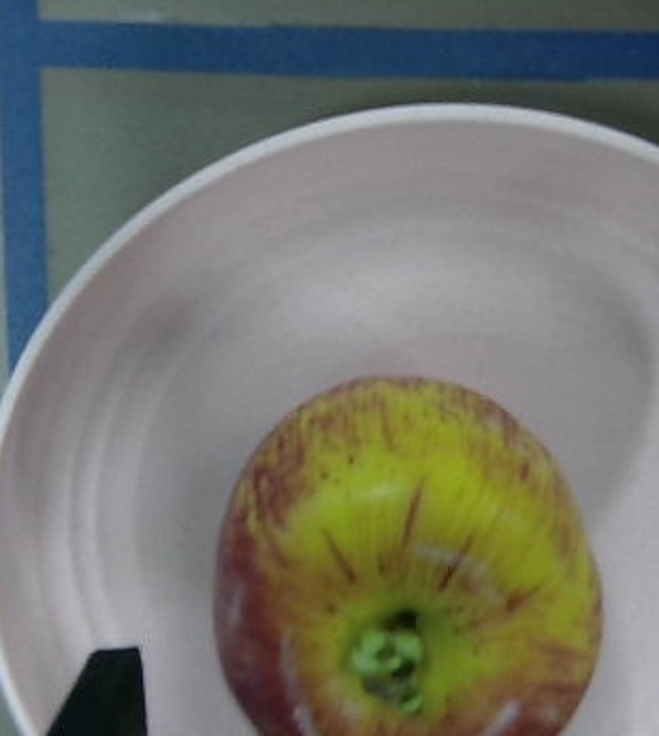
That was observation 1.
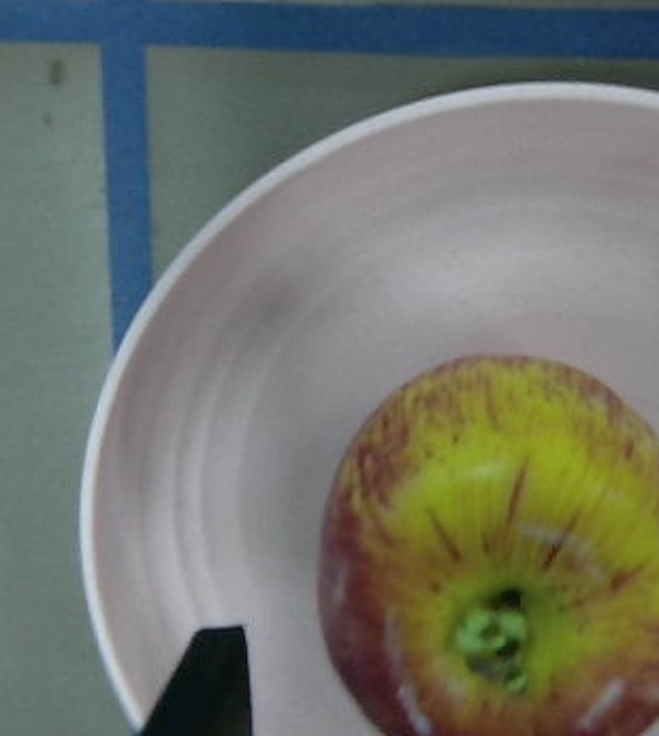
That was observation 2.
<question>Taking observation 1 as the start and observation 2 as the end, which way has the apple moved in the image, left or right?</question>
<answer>right</answer>
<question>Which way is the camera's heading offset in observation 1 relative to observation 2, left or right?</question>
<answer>right</answer>
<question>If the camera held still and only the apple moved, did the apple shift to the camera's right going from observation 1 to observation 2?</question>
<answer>yes</answer>
